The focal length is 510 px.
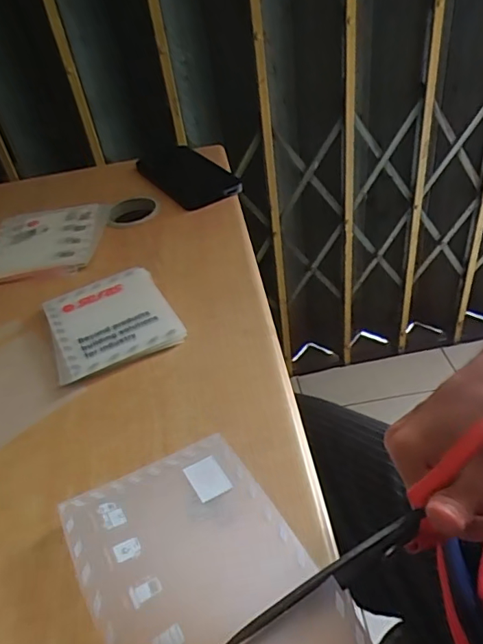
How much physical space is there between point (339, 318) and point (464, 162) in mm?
471

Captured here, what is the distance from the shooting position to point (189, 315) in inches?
16.90

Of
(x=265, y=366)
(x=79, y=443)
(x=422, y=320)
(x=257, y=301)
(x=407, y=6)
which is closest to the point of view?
(x=79, y=443)

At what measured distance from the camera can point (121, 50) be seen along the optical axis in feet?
2.72

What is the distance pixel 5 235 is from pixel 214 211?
227 mm

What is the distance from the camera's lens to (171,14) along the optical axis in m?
0.80

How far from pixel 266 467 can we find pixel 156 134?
0.78 meters

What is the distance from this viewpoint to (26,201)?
65.9 cm

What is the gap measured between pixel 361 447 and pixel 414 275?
795 mm

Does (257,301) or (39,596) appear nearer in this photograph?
(39,596)

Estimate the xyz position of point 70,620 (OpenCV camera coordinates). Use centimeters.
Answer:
(-8.8, 15.2, 26.0)

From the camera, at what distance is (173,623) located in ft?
0.80

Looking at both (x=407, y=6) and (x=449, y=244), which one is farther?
(x=449, y=244)

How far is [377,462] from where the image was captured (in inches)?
21.05

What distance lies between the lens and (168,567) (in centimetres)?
26.3

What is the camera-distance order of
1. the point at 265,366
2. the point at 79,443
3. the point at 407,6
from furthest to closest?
the point at 407,6, the point at 265,366, the point at 79,443

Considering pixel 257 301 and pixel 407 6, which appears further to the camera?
pixel 407 6

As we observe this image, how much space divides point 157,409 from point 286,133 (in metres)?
0.89

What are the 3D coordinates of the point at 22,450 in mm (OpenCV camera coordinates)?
(-148, 86, 343)

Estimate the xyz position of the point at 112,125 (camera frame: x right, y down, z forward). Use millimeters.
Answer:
(-232, -352, 912)

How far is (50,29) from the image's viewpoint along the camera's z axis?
2.493 feet

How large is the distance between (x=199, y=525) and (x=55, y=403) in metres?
0.15

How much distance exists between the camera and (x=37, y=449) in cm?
34.2
